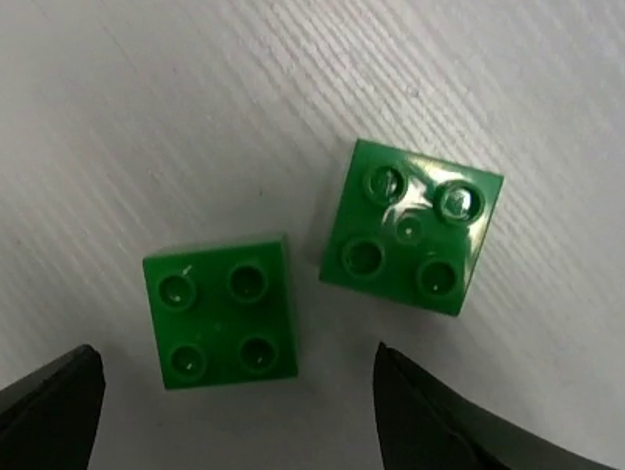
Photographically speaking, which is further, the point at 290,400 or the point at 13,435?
the point at 290,400

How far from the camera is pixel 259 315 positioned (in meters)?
0.132

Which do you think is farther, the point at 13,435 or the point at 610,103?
the point at 610,103

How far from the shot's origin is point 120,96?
14.8 cm

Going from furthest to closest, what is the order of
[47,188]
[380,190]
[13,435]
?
[47,188] → [380,190] → [13,435]

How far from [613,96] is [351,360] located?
86 mm

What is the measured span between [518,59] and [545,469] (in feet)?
0.322

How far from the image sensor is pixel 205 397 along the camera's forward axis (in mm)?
155

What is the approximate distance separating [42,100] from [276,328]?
0.081 meters

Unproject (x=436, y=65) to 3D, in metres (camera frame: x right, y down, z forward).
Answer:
(0.028, -0.038, 0.146)

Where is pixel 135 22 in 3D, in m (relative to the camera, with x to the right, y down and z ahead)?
(-0.042, -0.050, 0.146)

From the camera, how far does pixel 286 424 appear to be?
0.155 meters

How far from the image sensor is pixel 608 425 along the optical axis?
15.4 cm

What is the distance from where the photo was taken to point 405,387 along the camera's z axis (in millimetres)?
118

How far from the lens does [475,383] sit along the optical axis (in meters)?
0.153

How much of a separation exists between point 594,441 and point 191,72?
13.5 cm

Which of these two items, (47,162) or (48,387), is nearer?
(48,387)

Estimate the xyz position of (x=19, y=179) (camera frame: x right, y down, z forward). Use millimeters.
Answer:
(-74, -14, 150)

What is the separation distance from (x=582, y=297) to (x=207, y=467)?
10.5 cm

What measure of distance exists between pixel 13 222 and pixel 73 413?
0.191ft

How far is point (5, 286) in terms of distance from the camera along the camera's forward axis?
6.03 inches

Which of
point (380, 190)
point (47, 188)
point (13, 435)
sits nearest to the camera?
point (13, 435)

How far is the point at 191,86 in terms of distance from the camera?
0.483 feet
